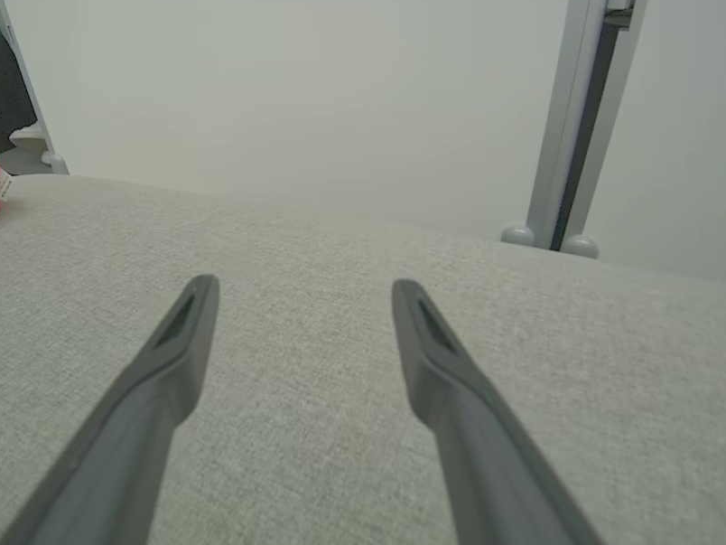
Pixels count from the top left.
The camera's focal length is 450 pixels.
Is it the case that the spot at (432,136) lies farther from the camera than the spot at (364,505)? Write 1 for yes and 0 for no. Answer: 1
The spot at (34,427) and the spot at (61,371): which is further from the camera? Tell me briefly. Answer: The spot at (61,371) is deeper.
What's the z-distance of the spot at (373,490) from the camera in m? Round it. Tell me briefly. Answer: Looks like 0.14 m.
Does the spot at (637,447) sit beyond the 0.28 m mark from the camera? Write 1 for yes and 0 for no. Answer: 0
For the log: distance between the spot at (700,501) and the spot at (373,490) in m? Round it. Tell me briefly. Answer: About 0.10 m, straight-line.
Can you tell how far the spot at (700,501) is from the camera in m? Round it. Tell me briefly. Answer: 0.15 m, roughly.
